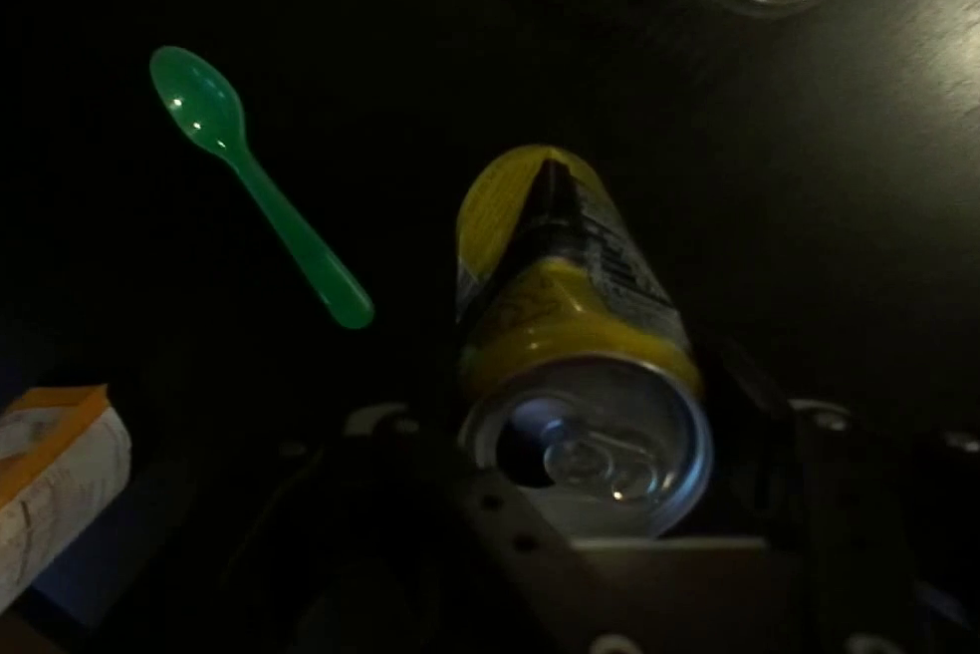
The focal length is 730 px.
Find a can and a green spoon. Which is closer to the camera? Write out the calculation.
Can: at (580, 378), depth ≈ 14.5 cm
Green spoon: at (199, 97), depth ≈ 34.2 cm
Comparison: 14.5 < 34.2
Closer to the camera: can
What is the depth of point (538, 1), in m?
0.316
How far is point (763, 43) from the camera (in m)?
0.311
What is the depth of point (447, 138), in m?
0.341
